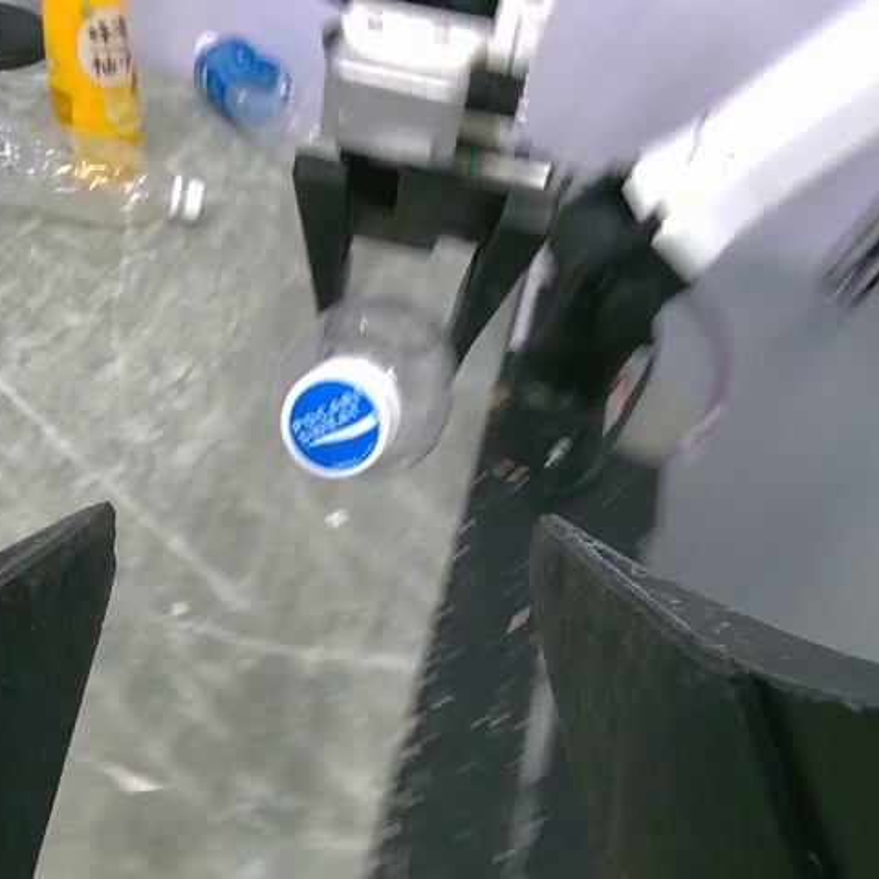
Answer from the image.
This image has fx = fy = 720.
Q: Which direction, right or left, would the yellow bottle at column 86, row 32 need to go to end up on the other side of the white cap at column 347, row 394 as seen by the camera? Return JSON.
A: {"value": "right"}
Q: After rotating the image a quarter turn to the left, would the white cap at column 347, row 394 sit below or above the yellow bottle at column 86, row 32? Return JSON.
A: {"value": "above"}
